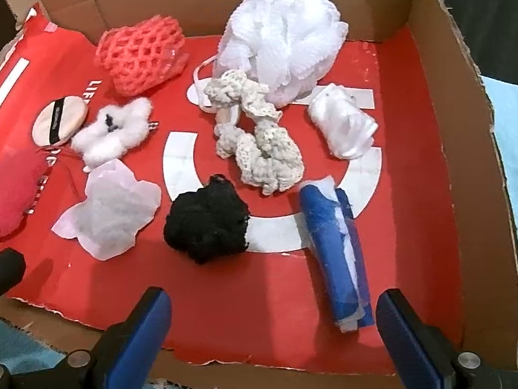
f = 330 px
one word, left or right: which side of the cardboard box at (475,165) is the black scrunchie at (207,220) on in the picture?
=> left
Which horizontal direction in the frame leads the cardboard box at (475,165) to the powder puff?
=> left
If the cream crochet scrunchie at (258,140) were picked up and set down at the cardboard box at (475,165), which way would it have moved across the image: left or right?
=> right
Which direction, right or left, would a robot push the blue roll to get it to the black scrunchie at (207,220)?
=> left
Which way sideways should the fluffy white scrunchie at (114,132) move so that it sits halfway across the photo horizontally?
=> right
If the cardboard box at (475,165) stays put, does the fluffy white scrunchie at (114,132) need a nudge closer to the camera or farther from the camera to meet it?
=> closer
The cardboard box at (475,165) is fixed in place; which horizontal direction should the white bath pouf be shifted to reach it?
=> right
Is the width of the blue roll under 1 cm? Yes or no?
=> no
